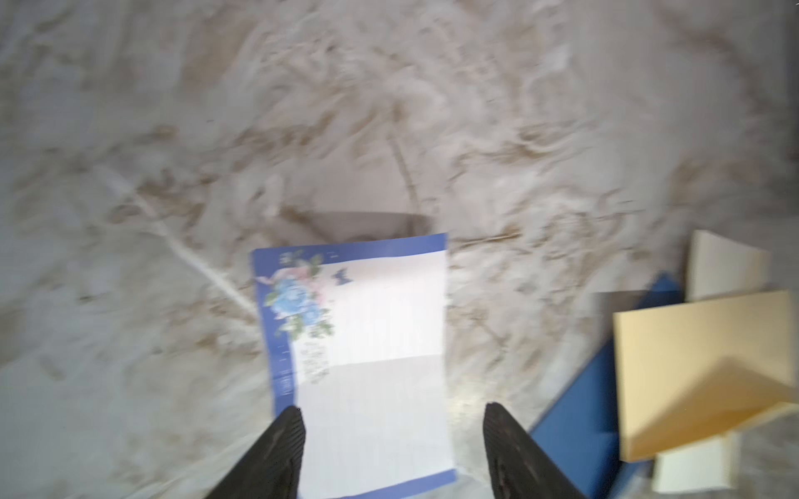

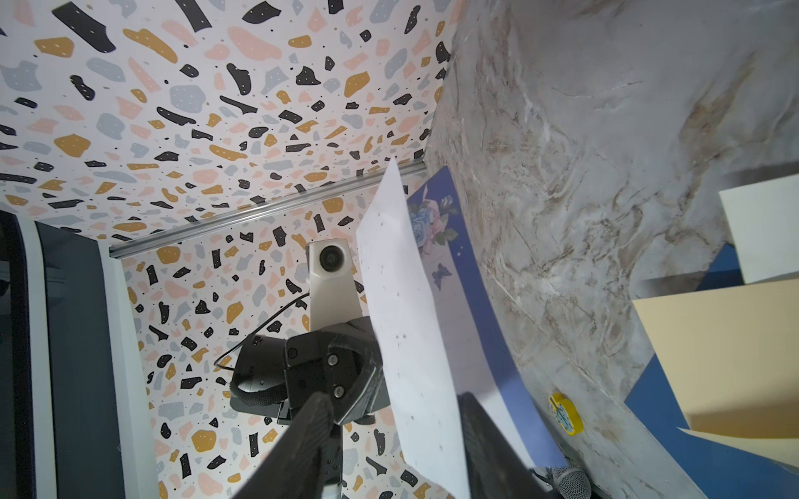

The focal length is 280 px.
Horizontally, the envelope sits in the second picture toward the right.
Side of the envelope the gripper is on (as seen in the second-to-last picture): left
